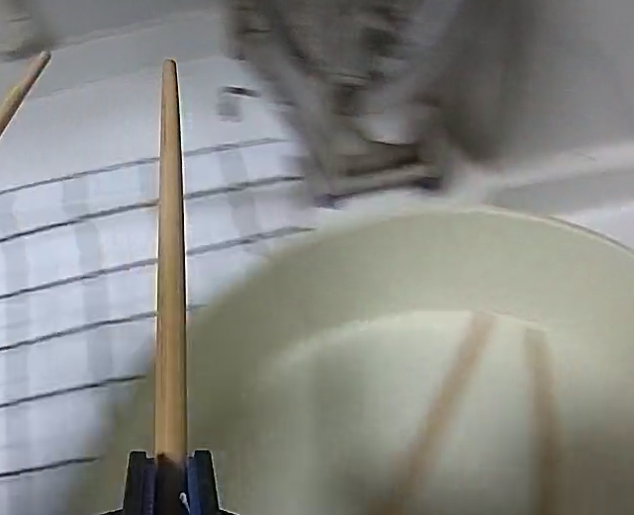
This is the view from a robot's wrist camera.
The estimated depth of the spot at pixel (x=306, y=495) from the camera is 225 mm.
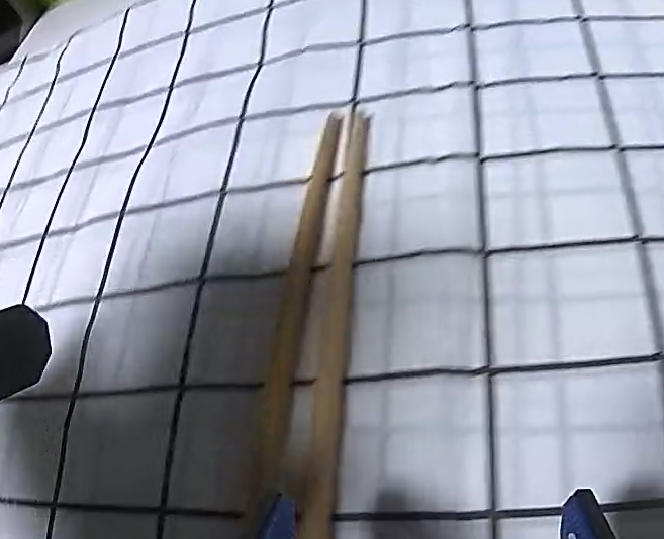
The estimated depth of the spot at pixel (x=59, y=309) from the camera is 227 mm.
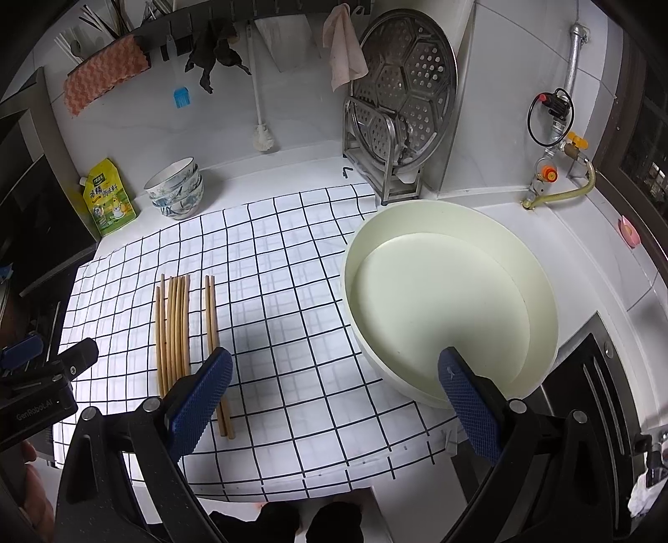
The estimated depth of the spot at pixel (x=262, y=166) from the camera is 532 mm.
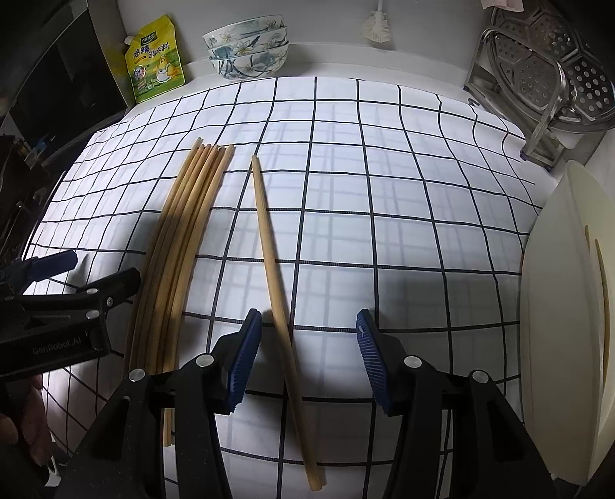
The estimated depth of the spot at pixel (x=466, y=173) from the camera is 172 mm.
